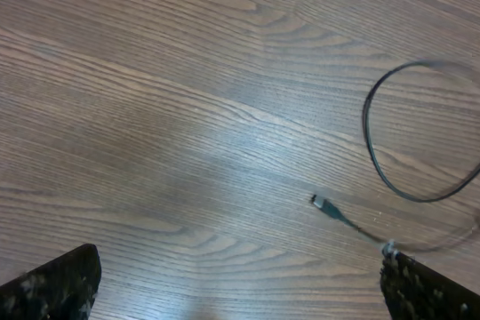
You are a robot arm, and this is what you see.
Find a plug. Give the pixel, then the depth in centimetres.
(324,204), 37.1 centimeters

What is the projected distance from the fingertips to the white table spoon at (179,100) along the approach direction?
no white table spoon in view

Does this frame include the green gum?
no

